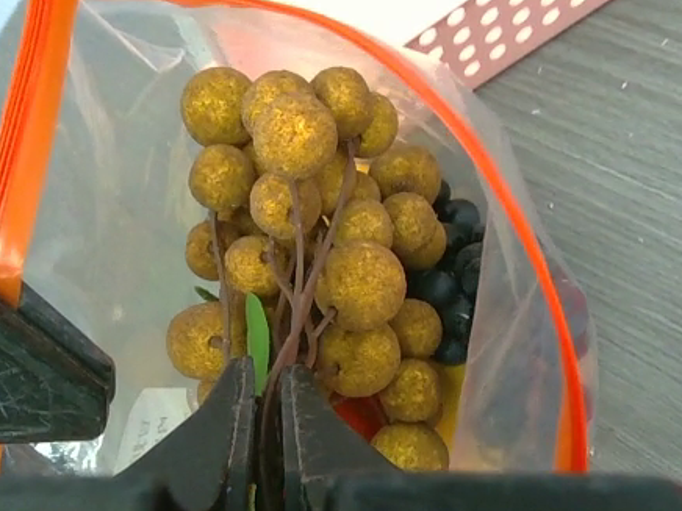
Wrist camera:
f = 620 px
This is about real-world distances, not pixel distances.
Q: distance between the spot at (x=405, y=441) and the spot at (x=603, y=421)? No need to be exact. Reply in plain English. Close to 15 centimetres.
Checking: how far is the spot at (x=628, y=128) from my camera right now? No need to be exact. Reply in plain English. Maybe 32 centimetres.
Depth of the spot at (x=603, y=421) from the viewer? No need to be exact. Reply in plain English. 29 centimetres.
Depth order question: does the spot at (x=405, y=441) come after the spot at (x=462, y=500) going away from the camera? yep
